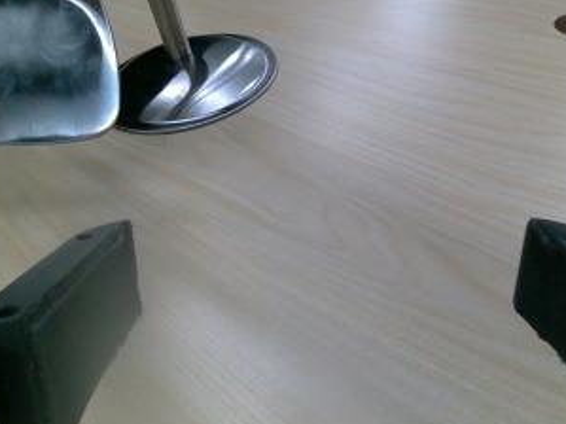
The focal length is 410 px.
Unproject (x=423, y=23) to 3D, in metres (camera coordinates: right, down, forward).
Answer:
(0.119, -0.160, 0.345)

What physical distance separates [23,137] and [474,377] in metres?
0.242

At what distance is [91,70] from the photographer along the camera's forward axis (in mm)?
213

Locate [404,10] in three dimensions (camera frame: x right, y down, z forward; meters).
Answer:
(0.110, -0.183, 0.369)

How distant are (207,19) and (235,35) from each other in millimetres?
68

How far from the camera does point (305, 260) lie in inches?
7.74

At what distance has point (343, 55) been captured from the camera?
0.325 meters

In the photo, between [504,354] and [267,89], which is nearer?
[504,354]

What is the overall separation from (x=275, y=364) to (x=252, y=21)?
33.5 cm

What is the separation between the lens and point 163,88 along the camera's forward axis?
315 mm

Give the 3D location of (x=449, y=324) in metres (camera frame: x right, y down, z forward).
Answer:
(0.068, 0.046, 0.165)

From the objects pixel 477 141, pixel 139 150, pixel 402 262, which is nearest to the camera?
pixel 402 262

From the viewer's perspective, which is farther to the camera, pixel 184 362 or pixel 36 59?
pixel 36 59

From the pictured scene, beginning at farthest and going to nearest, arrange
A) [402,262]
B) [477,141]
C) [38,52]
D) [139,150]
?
[139,150]
[477,141]
[38,52]
[402,262]

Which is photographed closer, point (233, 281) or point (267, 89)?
point (233, 281)

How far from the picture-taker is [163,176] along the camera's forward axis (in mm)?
254

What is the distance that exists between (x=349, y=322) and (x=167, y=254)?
0.098 m

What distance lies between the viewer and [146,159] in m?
0.268

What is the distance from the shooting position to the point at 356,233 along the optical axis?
0.203 metres

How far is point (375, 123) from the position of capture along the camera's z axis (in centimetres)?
26.1

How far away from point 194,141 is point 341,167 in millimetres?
102

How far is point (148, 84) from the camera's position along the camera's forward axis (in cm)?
32.2

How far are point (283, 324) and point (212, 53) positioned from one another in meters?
0.250
